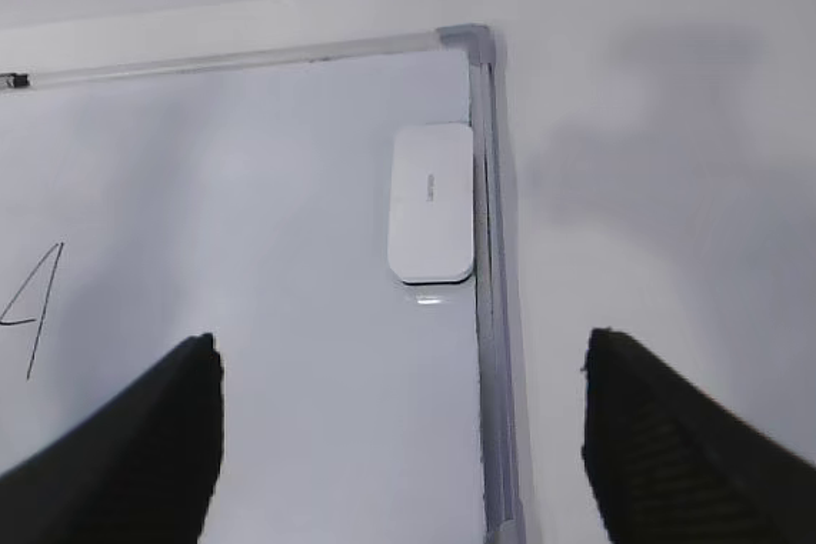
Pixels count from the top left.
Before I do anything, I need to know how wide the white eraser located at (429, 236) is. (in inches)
2.3 in
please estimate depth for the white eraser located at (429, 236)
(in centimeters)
48.7 cm
